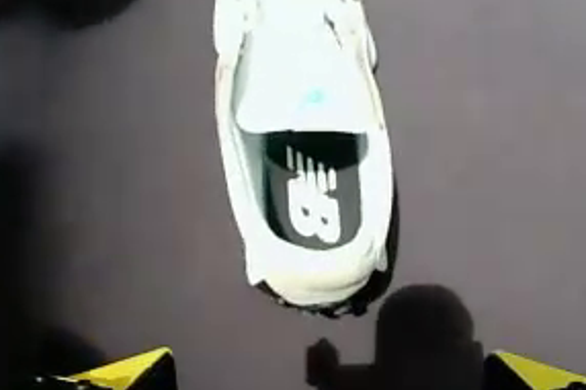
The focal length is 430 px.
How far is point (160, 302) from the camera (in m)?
0.288
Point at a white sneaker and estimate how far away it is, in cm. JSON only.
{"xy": [300, 118], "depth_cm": 21.0}
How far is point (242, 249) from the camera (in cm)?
29.6
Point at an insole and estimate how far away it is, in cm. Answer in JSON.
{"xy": [310, 169], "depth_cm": 26.6}
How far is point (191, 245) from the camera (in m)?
0.294
